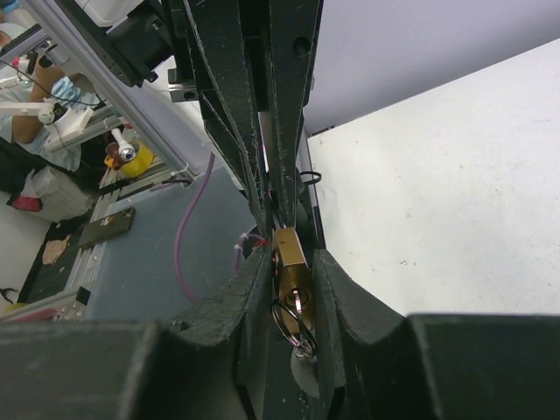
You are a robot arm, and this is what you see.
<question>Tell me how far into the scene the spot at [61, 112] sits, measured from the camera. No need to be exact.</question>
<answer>roughly 52 inches</answer>
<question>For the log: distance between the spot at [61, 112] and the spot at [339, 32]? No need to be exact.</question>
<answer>roughly 41 inches</answer>
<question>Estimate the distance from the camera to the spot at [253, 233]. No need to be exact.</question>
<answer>roughly 27 inches</answer>
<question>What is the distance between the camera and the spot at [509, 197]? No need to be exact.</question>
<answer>roughly 21 inches</answer>
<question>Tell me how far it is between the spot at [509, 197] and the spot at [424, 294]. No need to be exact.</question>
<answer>roughly 7 inches</answer>
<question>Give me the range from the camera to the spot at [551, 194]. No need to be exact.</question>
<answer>roughly 19 inches</answer>
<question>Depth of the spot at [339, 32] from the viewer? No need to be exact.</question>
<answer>roughly 27 inches</answer>
